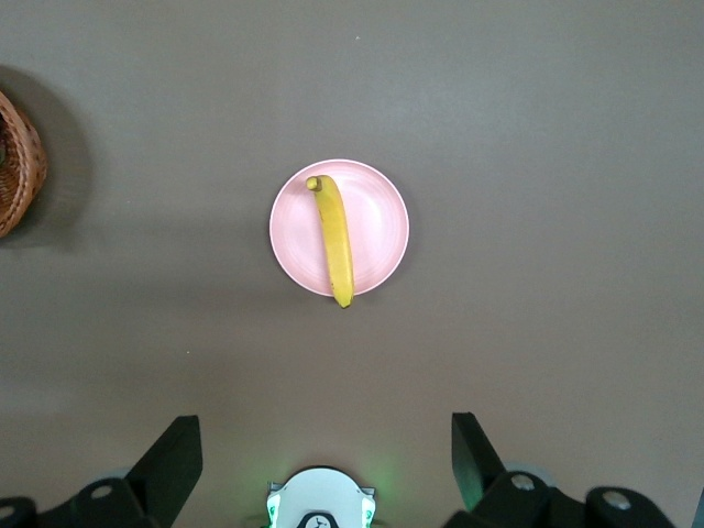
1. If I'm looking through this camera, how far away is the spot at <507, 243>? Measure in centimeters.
That's 63 cm.
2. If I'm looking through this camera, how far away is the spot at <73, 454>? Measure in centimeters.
That's 72 cm.
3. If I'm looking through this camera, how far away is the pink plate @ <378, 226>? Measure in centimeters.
That's 61 cm.
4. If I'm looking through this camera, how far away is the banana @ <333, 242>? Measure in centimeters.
That's 58 cm.
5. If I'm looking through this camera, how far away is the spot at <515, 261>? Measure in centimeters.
That's 64 cm.
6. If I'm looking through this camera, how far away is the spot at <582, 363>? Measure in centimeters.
That's 68 cm.
